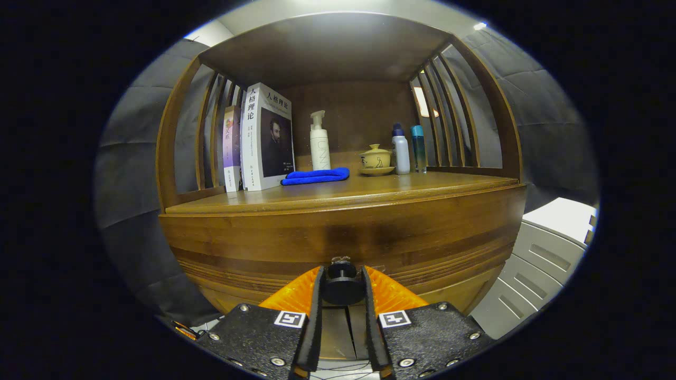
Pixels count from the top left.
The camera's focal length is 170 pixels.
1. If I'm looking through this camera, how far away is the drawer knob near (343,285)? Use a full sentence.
The drawer knob near (343,285) is at a depth of 116 mm.
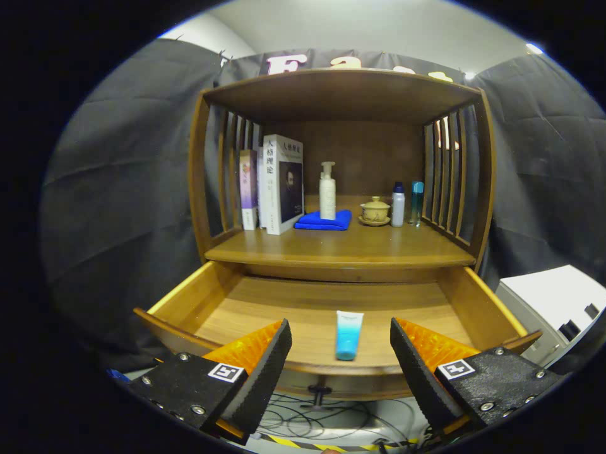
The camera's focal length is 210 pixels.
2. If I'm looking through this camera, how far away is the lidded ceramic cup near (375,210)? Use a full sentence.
The lidded ceramic cup near (375,210) is at a depth of 504 mm.
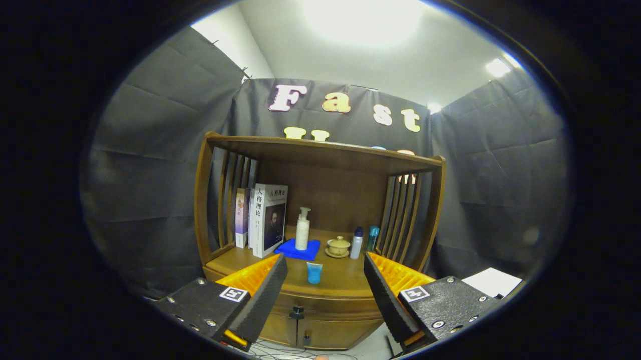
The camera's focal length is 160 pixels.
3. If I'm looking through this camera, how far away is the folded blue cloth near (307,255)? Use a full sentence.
The folded blue cloth near (307,255) is at a depth of 494 mm.
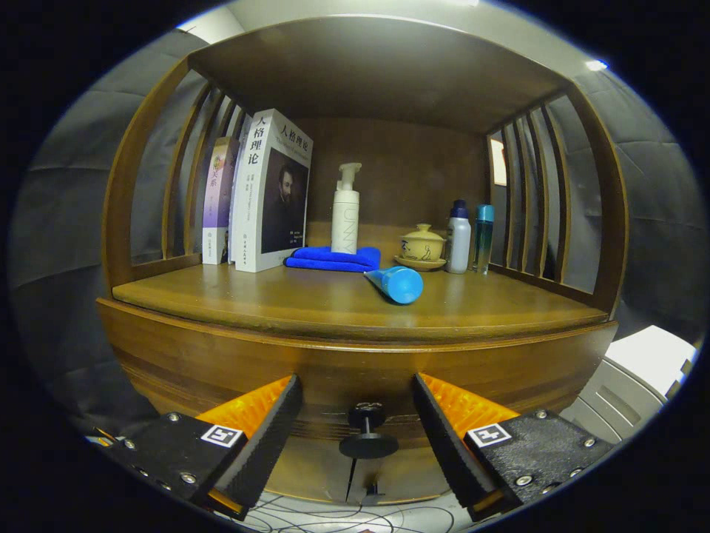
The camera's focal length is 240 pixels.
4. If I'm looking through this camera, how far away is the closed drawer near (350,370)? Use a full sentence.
The closed drawer near (350,370) is at a depth of 131 mm.
